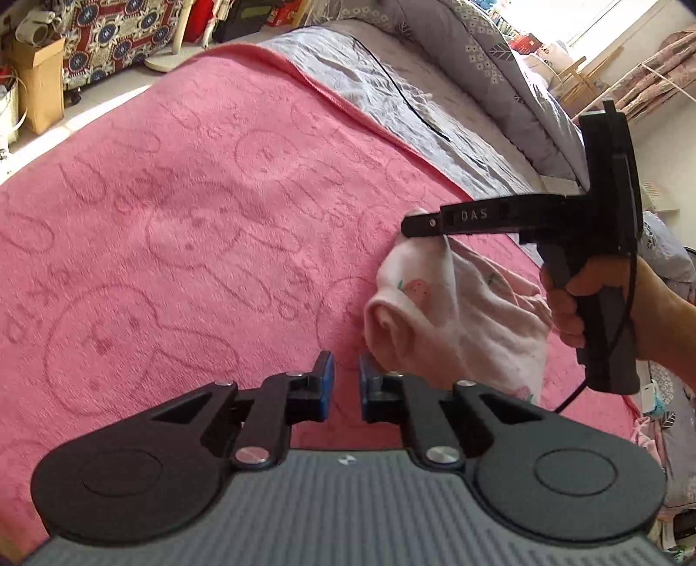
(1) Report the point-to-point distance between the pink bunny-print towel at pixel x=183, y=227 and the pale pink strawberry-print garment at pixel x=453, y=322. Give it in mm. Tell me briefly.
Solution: Around 195 mm, point to point.
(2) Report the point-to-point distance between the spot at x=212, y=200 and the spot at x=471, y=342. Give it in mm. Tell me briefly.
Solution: Around 214 mm, point to point.
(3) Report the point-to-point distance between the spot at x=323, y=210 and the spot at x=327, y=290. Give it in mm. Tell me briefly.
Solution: Around 78 mm, point to point.
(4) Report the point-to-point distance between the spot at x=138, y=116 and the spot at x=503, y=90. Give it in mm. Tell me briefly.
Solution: Around 876 mm, point to point.
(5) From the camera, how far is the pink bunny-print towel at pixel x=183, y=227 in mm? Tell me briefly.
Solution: Somewhere near 189 mm.
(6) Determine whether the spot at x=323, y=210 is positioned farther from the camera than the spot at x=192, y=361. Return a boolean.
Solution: true
